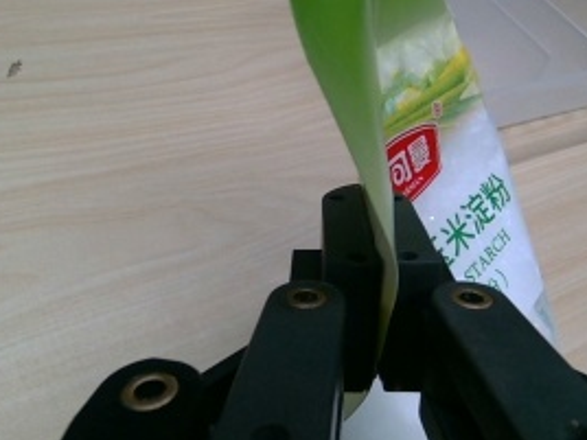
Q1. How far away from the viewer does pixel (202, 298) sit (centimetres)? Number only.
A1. 22.7

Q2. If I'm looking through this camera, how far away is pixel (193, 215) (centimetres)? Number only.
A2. 25.4

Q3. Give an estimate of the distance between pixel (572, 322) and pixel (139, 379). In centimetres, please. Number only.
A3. 26.3

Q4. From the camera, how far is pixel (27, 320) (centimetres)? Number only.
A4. 20.9

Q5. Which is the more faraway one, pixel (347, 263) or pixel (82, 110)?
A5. pixel (82, 110)

